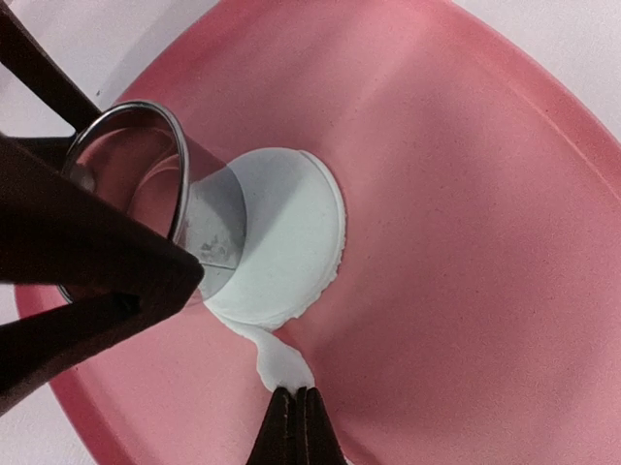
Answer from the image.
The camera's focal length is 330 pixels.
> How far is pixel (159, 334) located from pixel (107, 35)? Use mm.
Roughly 165 mm in a straight line.
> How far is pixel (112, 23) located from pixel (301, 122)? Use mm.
Roughly 145 mm in a straight line.
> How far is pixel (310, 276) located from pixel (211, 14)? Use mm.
Roughly 116 mm in a straight line.
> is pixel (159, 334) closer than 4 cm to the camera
No
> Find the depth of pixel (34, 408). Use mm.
That's 121 mm.
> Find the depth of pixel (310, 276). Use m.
Roughly 0.097 m from the viewpoint.
